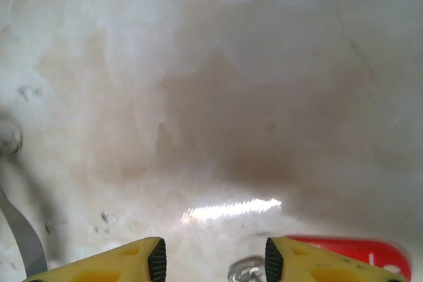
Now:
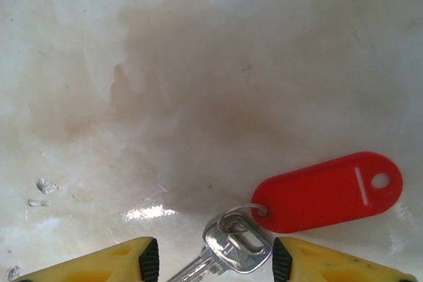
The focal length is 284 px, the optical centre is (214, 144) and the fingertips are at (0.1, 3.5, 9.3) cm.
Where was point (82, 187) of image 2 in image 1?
[136, 220]
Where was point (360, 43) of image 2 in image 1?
[377, 105]
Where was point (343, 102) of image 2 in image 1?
[362, 157]
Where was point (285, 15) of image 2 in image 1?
[303, 81]
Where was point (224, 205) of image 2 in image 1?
[253, 244]
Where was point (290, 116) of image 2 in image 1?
[312, 170]
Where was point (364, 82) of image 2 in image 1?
[383, 139]
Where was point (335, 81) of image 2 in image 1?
[354, 139]
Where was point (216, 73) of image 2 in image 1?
[244, 131]
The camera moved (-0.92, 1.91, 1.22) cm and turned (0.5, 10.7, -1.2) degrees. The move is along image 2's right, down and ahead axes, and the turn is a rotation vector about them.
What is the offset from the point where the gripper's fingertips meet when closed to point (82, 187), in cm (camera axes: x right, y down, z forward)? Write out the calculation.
Same point in image 1: (136, 220)
Lens distortion: small
With the camera's turn undone = (136, 220) rotated by (-0.5, -10.7, 1.2) degrees = (73, 226)
Shift in y = 226 - 187 = 39 px
Pixels from centre = 226 - 144 = 82 px
Depth = (focal length · move down - pixels from centre · move ahead) / shift = (284 · 1.91 - 82 · 1.22) / 39 = (542.44 - 100.04) / 39 = 442.4 / 39 = 11.3 cm
Right of the camera = (x - centre x) · depth / focal length = (82 - 214) · 11.3 / 284 = -5.3 cm
Down from the camera = (y - centre y) · depth / focal length = (187 - 144) · 11.3 / 284 = 1.7 cm
Offset = (right, down, depth) - fingertips = (-5.3, 1.7, 11.3) - (0.1, 3.5, 9.3) = (-5.4, -1.8, 2.0) cm
Would closing now pinch that exact spot? no
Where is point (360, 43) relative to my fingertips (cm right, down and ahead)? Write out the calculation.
Same point in image 1: (377, 105)
Lens distortion: small
With the camera's turn undone = (377, 105) rotated by (-0.5, -10.7, 1.2) degrees = (313, 113)
Shift in y = 113 - 43 = 70 px
Pixels from centre = 113 - 144 = -31 px
Depth = (focal length · move down - pixels from centre · move ahead) / shift = (284 · 1.91 - (-31) · 1.22) / 70 = (542.44 - (-37.82)) / 70 = 580.26 / 70 = 8.3 cm
Right of the camera = (x - centre x) · depth / focal length = (360 - 214) · 8.3 / 284 = 4.3 cm
Down from the camera = (y - centre y) · depth / focal length = (43 - 144) · 8.3 / 284 = -3.0 cm
Offset = (right, down, depth) - fingertips = (4.3, -3.0, 8.3) - (0.1, 3.5, 9.3) = (4.2, -6.5, -1.0) cm
Would closing now pinch that exact spot? no
